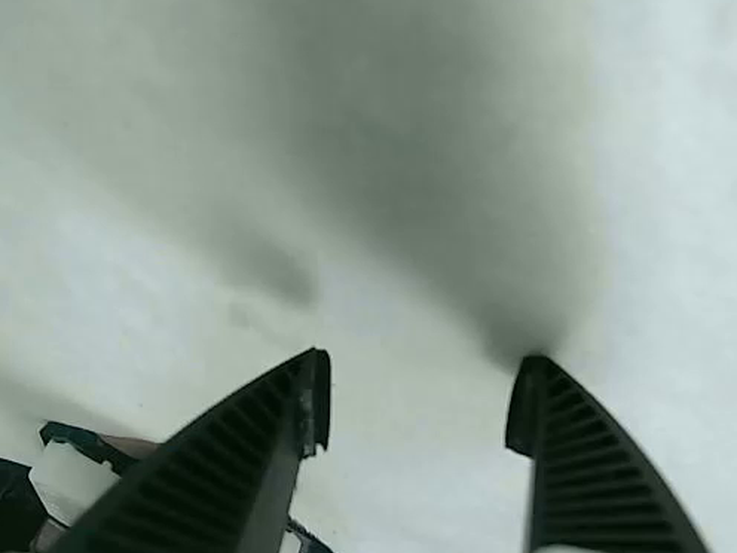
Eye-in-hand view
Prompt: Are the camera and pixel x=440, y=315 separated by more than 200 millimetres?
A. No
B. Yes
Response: A

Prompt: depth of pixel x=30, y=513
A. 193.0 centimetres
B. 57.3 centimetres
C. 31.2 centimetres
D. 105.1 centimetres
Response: C

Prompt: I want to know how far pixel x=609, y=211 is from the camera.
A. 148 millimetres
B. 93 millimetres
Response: B

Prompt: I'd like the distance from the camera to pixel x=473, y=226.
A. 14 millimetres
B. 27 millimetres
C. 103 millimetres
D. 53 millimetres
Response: C

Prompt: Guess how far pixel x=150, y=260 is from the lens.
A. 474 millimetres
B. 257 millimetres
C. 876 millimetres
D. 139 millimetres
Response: D

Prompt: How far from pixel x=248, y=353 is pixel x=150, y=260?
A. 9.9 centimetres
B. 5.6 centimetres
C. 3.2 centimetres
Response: C

